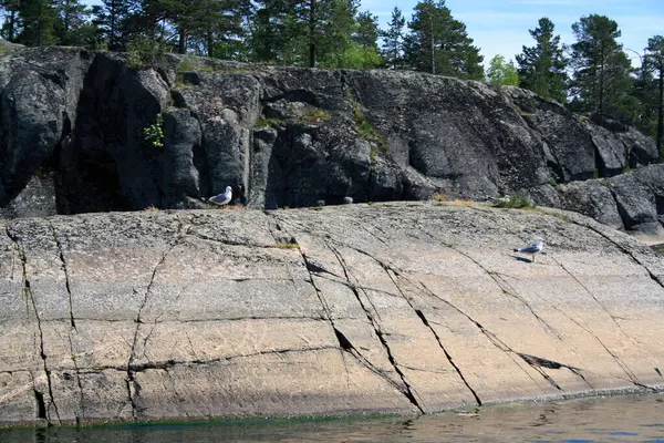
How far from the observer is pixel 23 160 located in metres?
32.3

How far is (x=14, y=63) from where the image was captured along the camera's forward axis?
108 feet

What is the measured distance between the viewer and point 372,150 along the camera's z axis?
3619 centimetres

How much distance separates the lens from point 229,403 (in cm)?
1811

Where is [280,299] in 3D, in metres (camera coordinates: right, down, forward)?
(-1.15, 1.75, 20.73)

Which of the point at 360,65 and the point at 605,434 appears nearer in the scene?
the point at 605,434

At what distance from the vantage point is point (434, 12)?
61781 millimetres

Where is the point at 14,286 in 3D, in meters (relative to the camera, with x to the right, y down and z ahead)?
(-6.77, 1.38, 19.78)

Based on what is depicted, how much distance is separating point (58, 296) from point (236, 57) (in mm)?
43622

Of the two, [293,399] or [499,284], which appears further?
[499,284]

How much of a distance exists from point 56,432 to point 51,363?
1.69m

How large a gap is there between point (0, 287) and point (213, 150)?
14.5 metres

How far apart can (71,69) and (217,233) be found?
1425cm

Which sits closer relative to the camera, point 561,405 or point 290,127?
point 561,405

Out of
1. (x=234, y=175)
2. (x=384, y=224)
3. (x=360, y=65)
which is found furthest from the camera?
(x=360, y=65)

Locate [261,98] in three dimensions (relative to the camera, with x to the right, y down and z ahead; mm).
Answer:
(-2729, -4792, 36000)

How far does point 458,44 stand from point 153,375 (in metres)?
51.1

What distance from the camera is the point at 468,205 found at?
27.9 metres

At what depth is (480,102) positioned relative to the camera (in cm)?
3956

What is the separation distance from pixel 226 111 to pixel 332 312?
15.4 meters

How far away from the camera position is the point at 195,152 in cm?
3338

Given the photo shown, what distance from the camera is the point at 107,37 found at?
52000 mm

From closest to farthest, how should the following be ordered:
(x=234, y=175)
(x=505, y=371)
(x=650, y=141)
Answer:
(x=505, y=371), (x=234, y=175), (x=650, y=141)
